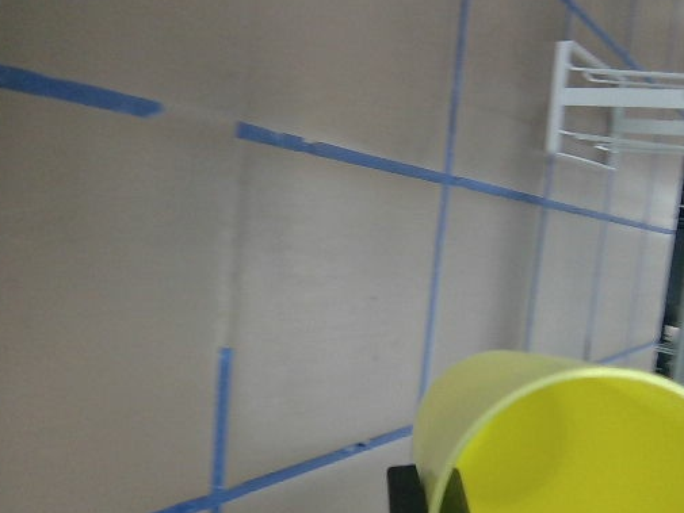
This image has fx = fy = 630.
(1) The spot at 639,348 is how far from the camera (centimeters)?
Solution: about 123.2cm
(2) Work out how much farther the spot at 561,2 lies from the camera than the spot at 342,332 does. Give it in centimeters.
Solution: about 22.1cm
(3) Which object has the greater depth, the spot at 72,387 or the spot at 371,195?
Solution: the spot at 371,195
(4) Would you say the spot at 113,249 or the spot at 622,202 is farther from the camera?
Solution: the spot at 622,202
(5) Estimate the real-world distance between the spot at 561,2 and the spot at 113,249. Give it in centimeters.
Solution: about 60.3cm
